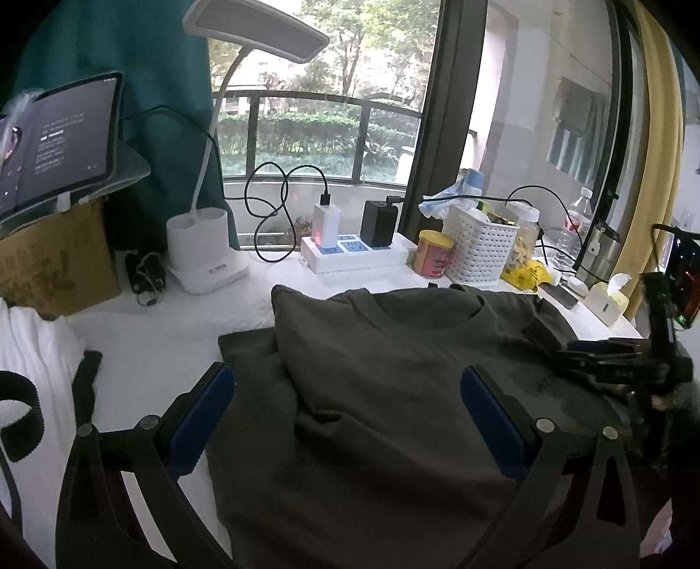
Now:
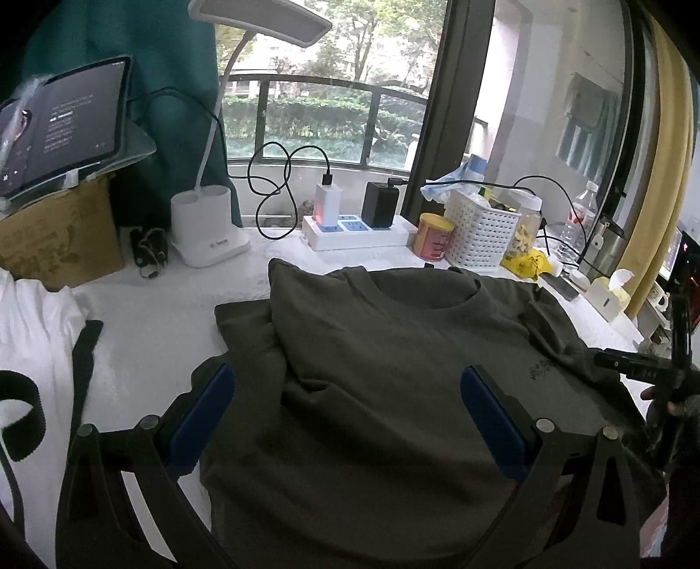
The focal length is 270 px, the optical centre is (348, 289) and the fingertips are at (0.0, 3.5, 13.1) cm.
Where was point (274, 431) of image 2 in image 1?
[291, 466]
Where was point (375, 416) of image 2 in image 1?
[387, 443]
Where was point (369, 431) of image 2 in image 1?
[383, 459]
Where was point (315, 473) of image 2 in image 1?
[333, 504]
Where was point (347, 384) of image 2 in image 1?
[358, 413]
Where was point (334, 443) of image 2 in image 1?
[350, 472]
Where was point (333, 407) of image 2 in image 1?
[346, 437]
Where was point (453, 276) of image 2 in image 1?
[456, 294]
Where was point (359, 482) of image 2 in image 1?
[376, 509]
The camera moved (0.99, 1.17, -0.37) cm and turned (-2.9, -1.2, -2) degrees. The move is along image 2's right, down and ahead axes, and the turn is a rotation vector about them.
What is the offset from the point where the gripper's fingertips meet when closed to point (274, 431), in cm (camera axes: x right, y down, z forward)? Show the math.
Match in image 1: (291, 466)
Lens distortion: too large to triangulate
Depth by eye ≈ 15.3 cm
Right of the camera ≈ -4.8 cm
Down from the camera ≈ 9.2 cm
Offset = (right, down, depth) − fingertips = (-4.8, 9.2, 15.3) − (0.0, 3.5, 13.1) = (-4.8, 5.7, 2.2) cm
Is that point where the fingertips would close? no
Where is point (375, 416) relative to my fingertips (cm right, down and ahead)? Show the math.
Match in image 1: (387, 443)
Lens distortion: too large to triangulate
Depth by eye ≈ 17.8 cm
Right of the camera ≈ 1.9 cm
Down from the camera ≈ 9.1 cm
Offset = (right, down, depth) − fingertips = (1.9, 9.1, 17.8) − (0.0, 3.5, 13.1) = (1.9, 5.6, 4.7) cm
Is that point where the fingertips would close? no
